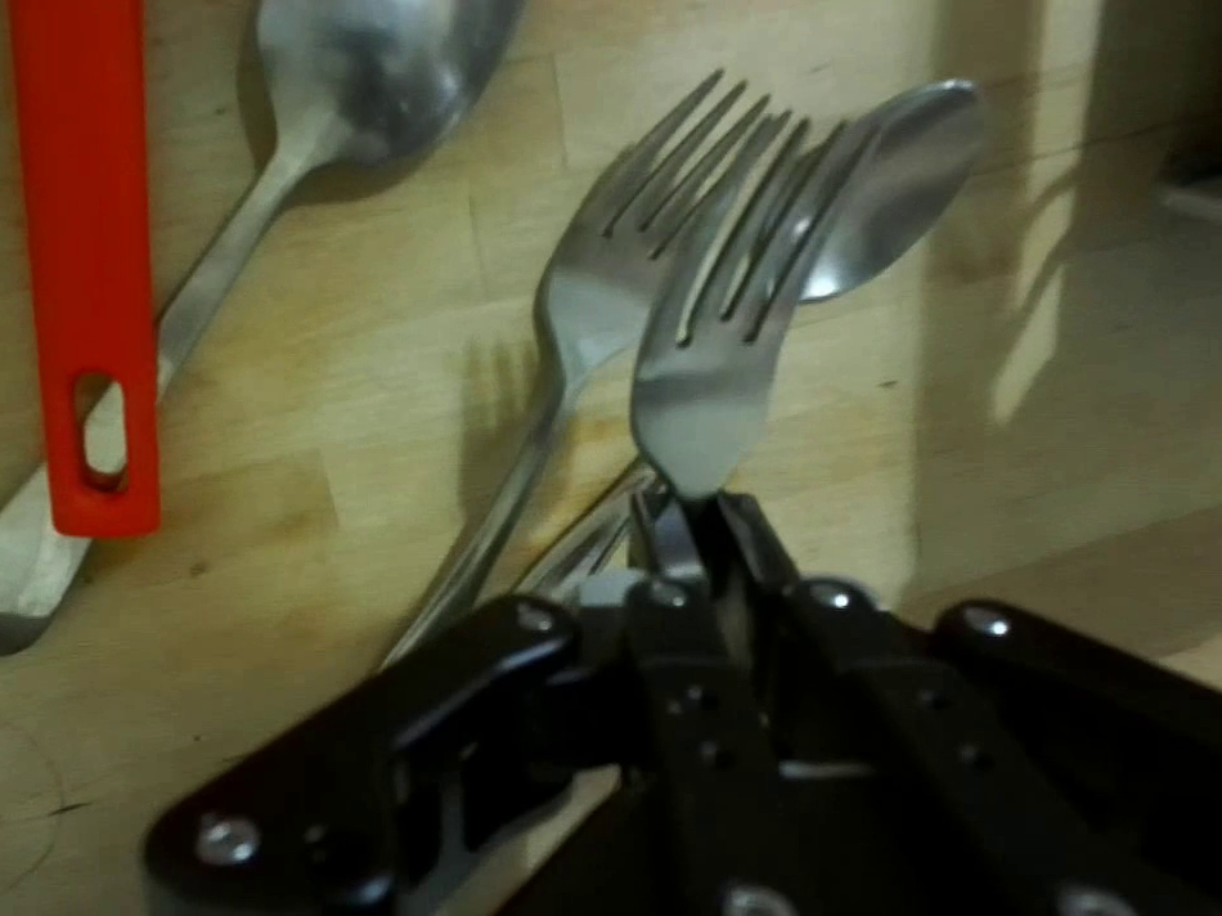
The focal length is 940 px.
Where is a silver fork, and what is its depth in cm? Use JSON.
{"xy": [708, 360], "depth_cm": 16.6}
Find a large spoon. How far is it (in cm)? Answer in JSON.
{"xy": [382, 55], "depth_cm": 16.8}
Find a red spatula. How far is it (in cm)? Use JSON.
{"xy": [90, 64], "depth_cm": 15.5}
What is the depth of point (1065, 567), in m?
0.290
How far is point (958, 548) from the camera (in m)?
0.274
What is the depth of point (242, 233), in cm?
17.8
